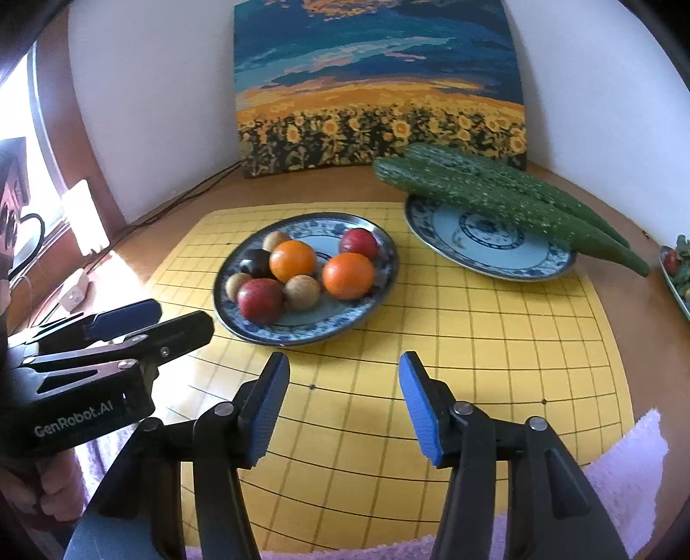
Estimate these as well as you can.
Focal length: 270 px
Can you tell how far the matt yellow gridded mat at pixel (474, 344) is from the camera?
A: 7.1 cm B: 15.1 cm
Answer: B
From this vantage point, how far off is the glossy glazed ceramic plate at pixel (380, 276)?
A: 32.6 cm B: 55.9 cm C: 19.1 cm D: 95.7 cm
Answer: C
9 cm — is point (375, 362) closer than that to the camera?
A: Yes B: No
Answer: B
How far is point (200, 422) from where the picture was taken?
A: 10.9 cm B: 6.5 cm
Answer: B
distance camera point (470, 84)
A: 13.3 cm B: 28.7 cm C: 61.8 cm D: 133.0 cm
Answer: B
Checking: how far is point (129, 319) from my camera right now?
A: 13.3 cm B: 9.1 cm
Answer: A
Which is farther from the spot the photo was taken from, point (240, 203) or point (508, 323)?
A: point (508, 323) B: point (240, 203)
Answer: B
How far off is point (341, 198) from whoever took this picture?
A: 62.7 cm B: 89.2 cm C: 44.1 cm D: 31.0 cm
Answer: D
